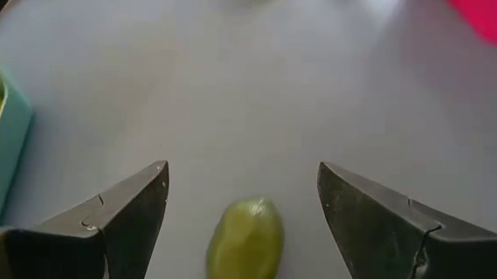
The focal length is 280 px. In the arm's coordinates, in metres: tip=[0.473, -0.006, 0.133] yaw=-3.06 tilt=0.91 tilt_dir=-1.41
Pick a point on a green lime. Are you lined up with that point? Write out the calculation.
Green lime: pixel (245, 237)
Going straight down, the gripper lands at: (249, 227)
Gap right in the picture ≈ -0.003 m
Gap up in the picture ≈ -0.007 m
Picture right, in the arm's axes = (cos(yaw), sin(yaw)) = (cos(-3.06), sin(-3.06)) = (-0.997, -0.082)
Picture up, in the arm's axes = (-sin(yaw), cos(yaw)) = (0.082, -0.997)
Move = gap right × picture right + gap up × picture up = -0.003 × (-0.997, -0.082) + (-0.007) × (0.082, -0.997) = (0.002, 0.007) m
Goal = tip + move = (0.473, -0.006) + (0.002, 0.007) = (0.475, 0.001) m
Distance to move = √(0.002² + 0.007²) = 0.007 m
Lined up (within 0.02 m)? 0.007 < 0.02, so yes
